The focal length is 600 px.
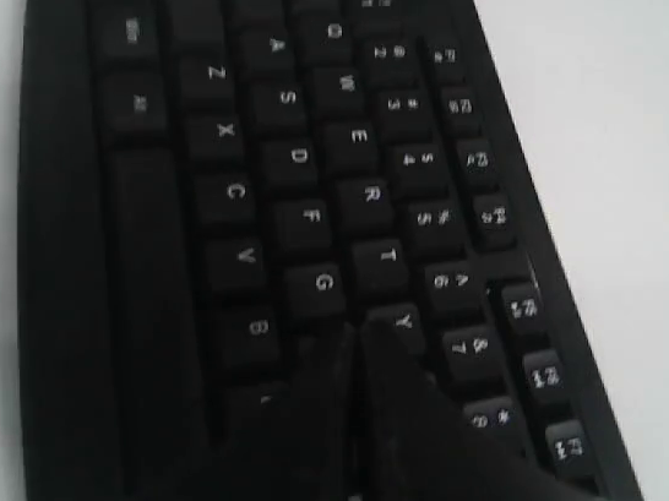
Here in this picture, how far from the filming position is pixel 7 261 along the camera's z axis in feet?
0.519

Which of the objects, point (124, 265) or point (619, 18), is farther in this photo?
point (619, 18)

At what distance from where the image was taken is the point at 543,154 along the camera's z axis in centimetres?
21.4

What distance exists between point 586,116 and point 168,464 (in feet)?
0.610

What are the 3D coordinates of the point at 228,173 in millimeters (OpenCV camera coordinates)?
(-28, -21, 162)

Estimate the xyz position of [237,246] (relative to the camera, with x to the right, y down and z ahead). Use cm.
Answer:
(-2.5, -0.1, 15.4)

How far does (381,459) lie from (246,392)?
78 mm

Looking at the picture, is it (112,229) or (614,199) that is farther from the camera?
(614,199)

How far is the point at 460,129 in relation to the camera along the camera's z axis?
18.2 cm

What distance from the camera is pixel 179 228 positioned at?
152 millimetres

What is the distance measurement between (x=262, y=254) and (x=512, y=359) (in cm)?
7.2

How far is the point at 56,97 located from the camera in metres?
0.160

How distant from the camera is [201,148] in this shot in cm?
16.0

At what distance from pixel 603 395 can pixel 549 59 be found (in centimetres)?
13.1

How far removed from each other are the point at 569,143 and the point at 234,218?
0.432 ft

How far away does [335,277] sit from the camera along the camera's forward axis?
0.157m

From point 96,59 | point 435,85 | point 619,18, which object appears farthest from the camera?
point 619,18

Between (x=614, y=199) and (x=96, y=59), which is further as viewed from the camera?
(x=614, y=199)

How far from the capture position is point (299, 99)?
0.565 feet

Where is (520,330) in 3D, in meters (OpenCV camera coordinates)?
(0.050, 0.021, 0.162)

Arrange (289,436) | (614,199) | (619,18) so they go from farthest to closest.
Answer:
(619,18)
(614,199)
(289,436)

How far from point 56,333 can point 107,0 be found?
0.094m

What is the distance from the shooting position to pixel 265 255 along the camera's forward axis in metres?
0.157
